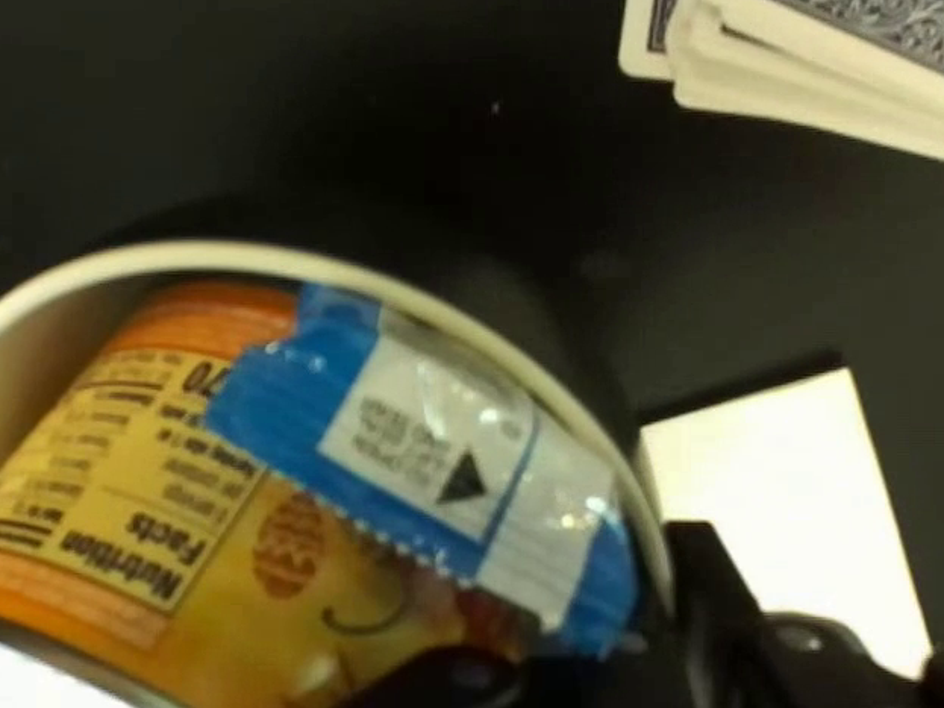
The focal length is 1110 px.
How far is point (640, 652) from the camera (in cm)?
12.5
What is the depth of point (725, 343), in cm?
22.7
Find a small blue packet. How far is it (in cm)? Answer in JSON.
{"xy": [364, 404], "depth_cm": 13.0}
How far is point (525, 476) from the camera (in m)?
0.134
